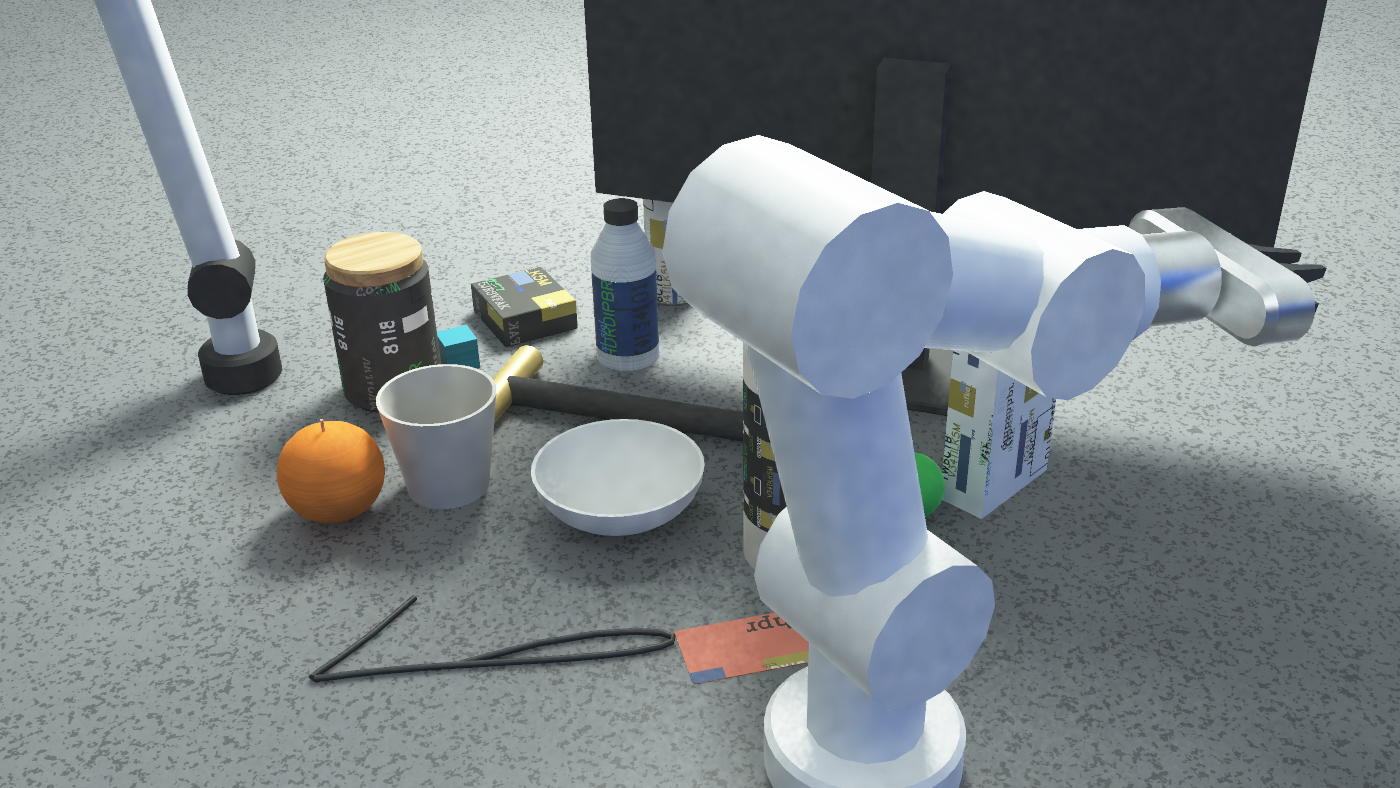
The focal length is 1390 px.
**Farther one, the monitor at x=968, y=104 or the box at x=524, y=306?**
The box.

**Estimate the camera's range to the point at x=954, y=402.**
About 1.027 m.

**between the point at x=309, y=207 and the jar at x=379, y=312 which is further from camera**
The point at x=309, y=207.

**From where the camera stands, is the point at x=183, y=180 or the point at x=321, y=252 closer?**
The point at x=183, y=180.

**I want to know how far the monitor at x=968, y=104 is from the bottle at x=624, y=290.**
About 0.331 m.

